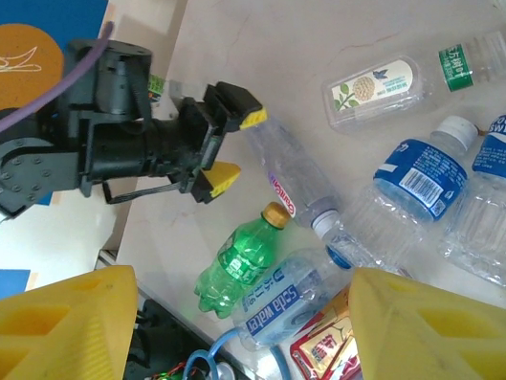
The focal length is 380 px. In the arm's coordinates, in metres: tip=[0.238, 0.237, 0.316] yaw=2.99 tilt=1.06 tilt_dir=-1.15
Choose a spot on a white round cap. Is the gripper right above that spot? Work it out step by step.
White round cap: pixel (457, 126)
Where the gripper would land: (504, 288)
Gap right in the picture ≈ -0.003 m
Gap up in the picture ≈ 0.132 m
Picture right, in the arm's axes = (cos(yaw), sin(yaw)) = (cos(2.99), sin(2.99)) = (-0.989, 0.151)
Picture up, in the arm's axes = (-sin(yaw), cos(yaw)) = (-0.151, -0.989)
Move = gap right · picture right + gap up · picture up = -0.003 · (-0.989, 0.151) + 0.132 · (-0.151, -0.989) = (-0.017, -0.131) m
New position = tip + move = (0.238, 0.237) + (-0.017, -0.131) = (0.221, 0.106) m
Length of the move = √((-0.017)² + (-0.131)²) = 0.132 m
Lined up (within 0.02 m)? 0.132 ≥ 0.02, so no
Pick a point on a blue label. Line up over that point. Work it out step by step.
Blue label: pixel (419, 168)
Where the gripper would land: (504, 288)
Gap right in the picture ≈ -0.029 m
Gap up in the picture ≈ 0.092 m
Picture right, in the arm's axes = (cos(yaw), sin(yaw)) = (cos(2.99), sin(2.99)) = (-0.989, 0.151)
Picture up, in the arm's axes = (-sin(yaw), cos(yaw)) = (-0.151, -0.989)
Move = gap right · picture right + gap up · picture up = -0.029 · (-0.989, 0.151) + 0.092 · (-0.151, -0.989) = (0.015, -0.095) m
New position = tip + move = (0.238, 0.237) + (0.015, -0.095) = (0.253, 0.142) m
Length of the move = √(0.015² + (-0.095)²) = 0.096 m
Lined up before the move (within 0.02 m)? 0.096 ≥ 0.02, so no
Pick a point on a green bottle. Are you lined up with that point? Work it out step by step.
Green bottle: pixel (247, 255)
Where the gripper would land: (504, 288)
Gap right in the picture ≈ -0.232 m
Gap up in the picture ≈ 0.035 m
Picture right, in the arm's axes = (cos(yaw), sin(yaw)) = (cos(2.99), sin(2.99)) = (-0.989, 0.151)
Picture up, in the arm's axes = (-sin(yaw), cos(yaw)) = (-0.151, -0.989)
Move = gap right · picture right + gap up · picture up = -0.232 · (-0.989, 0.151) + 0.035 · (-0.151, -0.989) = (0.224, -0.070) m
New position = tip + move = (0.238, 0.237) + (0.224, -0.070) = (0.462, 0.167) m
Length of the move = √(0.224² + (-0.070)²) = 0.235 m
Lined up (within 0.02 m)? 0.235 ≥ 0.02, so no
